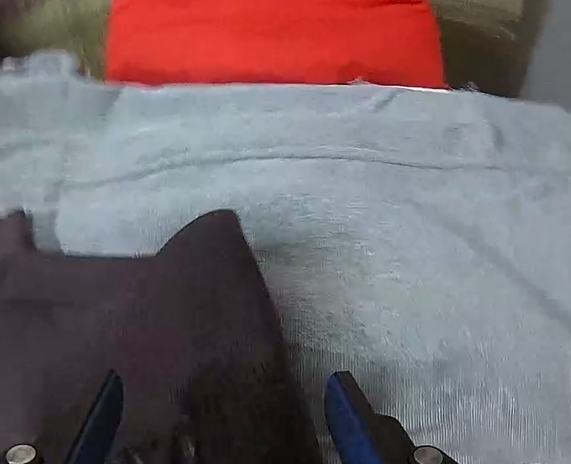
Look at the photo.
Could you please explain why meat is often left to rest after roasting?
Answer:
Resting lets the juices settle back through the meat, so it stays moist when it is carved.
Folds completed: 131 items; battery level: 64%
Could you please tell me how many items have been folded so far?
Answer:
So far, 131 items have been folded.
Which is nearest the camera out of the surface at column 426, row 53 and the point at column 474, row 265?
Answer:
The point at column 474, row 265
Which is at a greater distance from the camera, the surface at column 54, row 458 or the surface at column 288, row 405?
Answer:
The surface at column 288, row 405
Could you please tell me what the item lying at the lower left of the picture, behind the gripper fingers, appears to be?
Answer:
A piece of dark fabric
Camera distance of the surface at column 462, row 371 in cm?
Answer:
16.5 centimeters
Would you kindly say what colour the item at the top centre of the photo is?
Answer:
The item at the top centre is bright red.
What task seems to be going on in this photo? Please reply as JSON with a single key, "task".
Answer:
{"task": "handling a piece of fabric with a gripper"}
